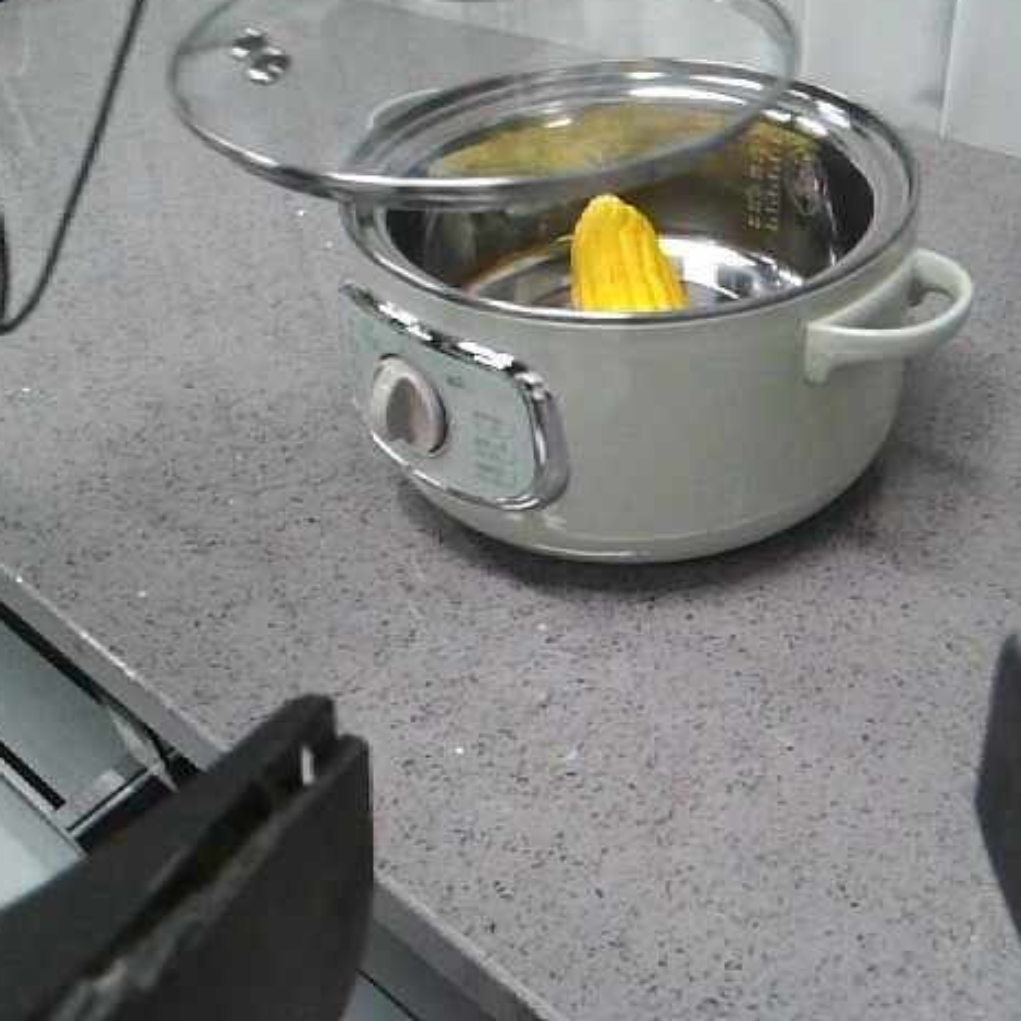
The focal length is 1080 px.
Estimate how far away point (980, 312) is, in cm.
61.1
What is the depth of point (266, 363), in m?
0.58
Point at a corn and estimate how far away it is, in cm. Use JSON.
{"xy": [622, 273], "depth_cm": 46.7}
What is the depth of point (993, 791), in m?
0.11
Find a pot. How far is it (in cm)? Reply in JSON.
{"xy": [681, 433], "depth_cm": 39.3}
